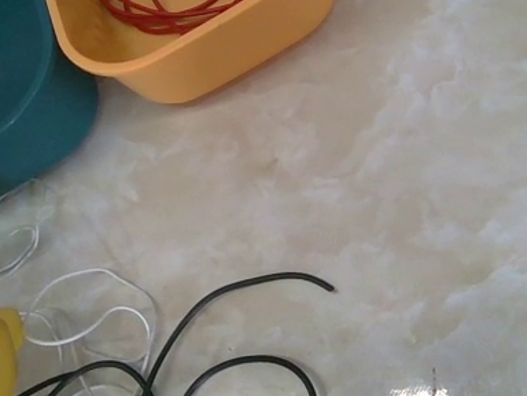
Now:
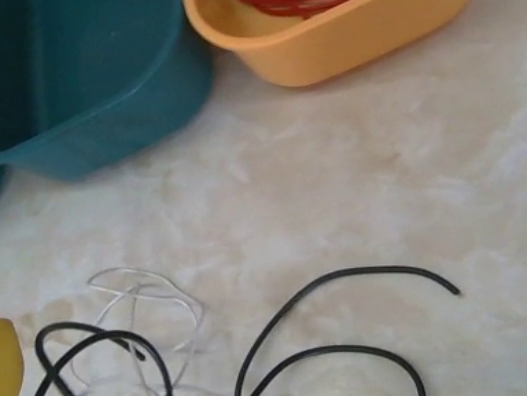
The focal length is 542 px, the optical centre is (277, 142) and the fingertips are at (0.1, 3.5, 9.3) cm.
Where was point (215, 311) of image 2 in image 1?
[116, 332]
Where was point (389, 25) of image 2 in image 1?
[255, 38]
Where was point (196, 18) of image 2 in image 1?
[68, 46]
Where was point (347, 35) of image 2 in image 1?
[216, 51]
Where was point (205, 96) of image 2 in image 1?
[92, 120]
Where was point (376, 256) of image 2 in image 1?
[262, 259]
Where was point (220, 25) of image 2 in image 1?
[95, 51]
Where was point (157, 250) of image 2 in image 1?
[54, 278]
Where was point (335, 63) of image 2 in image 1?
[212, 78]
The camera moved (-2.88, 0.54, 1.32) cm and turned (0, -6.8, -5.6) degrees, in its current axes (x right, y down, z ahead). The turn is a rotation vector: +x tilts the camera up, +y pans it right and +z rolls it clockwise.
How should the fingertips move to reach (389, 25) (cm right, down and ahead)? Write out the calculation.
In image 1: (255, 38)
Lens distortion: small
Without the rotation = (255, 38) rotated by (0, 6.8, 5.6) degrees = (330, 39)
Disparity in x = 330 - 389 = -59 px
Pixels from centre = 330 - 277 = 53 px
Depth = (focal length · move right - pixels from centre · move ahead) / disparity = (542 · (-2.88) - 53 · 1.32) / (-59) = (-1560.96 - 69.96) / (-59) = -1630.92 / (-59) = 27.6 cm
Right of the camera = (x - centre x) · depth / focal length = (389 - 277) · 27.6 / 542 = 5.7 cm
Down from the camera = (y - centre y) · depth / focal length = (25 - 142) · 27.6 / 542 = -6.0 cm
Offset = (right, down, depth) - fingertips = (5.7, -6.0, 27.6) - (0.1, 3.5, 9.3) = (5.6, -9.5, 18.3) cm
Between the fingers? no
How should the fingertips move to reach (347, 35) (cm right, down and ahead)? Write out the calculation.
In image 1: (216, 51)
Lens distortion: small
Without the rotation = (216, 51) rotated by (0, 6.8, 5.6) degrees = (290, 49)
Disparity in x = 290 - 347 = -57 px
Pixels from centre = 290 - 277 = 13 px
Depth = (focal length · move right - pixels from centre · move ahead) / disparity = (542 · (-2.88) - 13 · 1.32) / (-57) = (-1560.96 - 17.16) / (-57) = -1578.12 / (-57) = 27.7 cm
Right of the camera = (x - centre x) · depth / focal length = (347 - 277) · 27.7 / 542 = 3.6 cm
Down from the camera = (y - centre y) · depth / focal length = (35 - 142) · 27.7 / 542 = -5.5 cm
Offset = (right, down, depth) - fingertips = (3.6, -5.5, 27.7) - (0.1, 3.5, 9.3) = (3.5, -9.0, 18.4) cm
Between the fingers? no
